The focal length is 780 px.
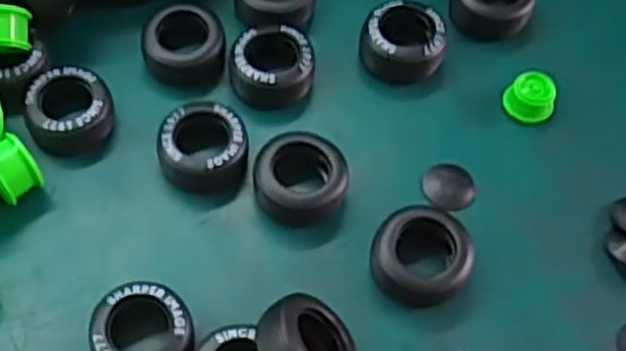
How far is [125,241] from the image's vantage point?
0.40 meters

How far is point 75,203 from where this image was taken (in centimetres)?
41.3

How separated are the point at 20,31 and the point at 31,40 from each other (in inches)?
0.41

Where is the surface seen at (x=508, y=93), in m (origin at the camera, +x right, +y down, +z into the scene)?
(0.110, -0.046, 0.465)

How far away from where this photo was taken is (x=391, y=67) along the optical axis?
47.4 cm

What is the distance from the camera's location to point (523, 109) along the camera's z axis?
0.46 metres

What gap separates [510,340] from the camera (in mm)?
393

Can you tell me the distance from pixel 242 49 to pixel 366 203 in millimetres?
114

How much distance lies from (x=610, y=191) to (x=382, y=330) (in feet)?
0.50

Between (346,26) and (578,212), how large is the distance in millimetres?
179

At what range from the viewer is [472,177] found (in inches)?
17.44

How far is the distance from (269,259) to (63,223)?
0.11m

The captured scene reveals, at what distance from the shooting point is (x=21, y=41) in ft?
1.42

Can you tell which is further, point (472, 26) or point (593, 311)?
point (472, 26)

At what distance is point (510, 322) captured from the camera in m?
0.40

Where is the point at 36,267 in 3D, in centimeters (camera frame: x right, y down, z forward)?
(-14.6, 4.9, 39.5)

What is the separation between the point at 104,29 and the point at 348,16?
6.03 inches

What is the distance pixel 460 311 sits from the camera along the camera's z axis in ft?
1.31

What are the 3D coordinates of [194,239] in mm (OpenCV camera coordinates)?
(-64, 34, 409)

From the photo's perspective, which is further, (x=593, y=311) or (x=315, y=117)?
(x=315, y=117)
